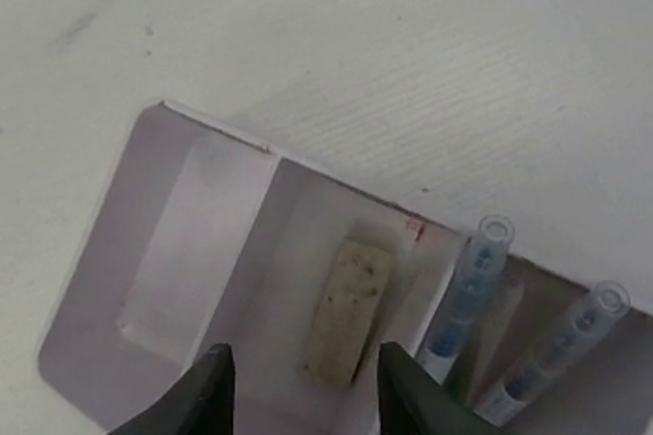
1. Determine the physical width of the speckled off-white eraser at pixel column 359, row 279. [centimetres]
Somewhere near 2.2 cm.
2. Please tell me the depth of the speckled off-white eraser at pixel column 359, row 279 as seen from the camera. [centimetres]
27.2 cm from the camera.
